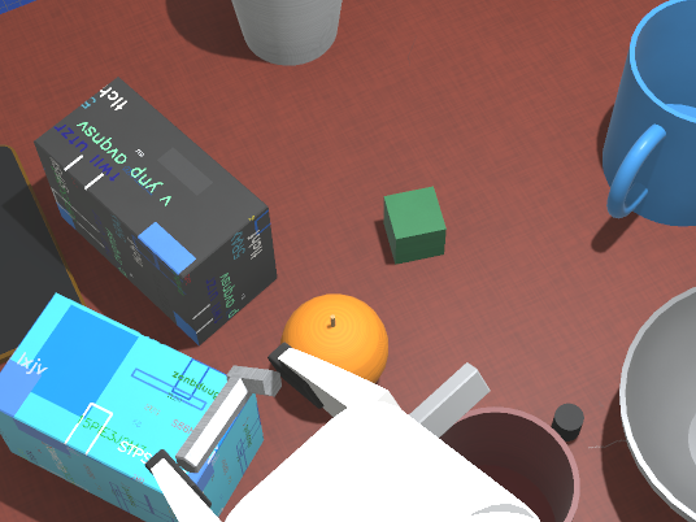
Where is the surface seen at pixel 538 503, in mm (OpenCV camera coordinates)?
(103, 131, 758)

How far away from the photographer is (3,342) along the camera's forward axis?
0.81 m

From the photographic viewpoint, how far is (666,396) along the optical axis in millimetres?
779

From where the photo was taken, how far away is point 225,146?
881 millimetres

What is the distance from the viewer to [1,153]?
2.856 ft

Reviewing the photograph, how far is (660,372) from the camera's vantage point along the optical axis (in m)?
0.78

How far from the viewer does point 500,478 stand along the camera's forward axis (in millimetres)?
765

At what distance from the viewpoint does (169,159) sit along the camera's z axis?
2.549 feet

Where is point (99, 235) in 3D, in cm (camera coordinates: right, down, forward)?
(-14.5, -1.5, 81.6)

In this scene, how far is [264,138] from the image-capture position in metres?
0.88

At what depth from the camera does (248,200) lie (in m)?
0.76
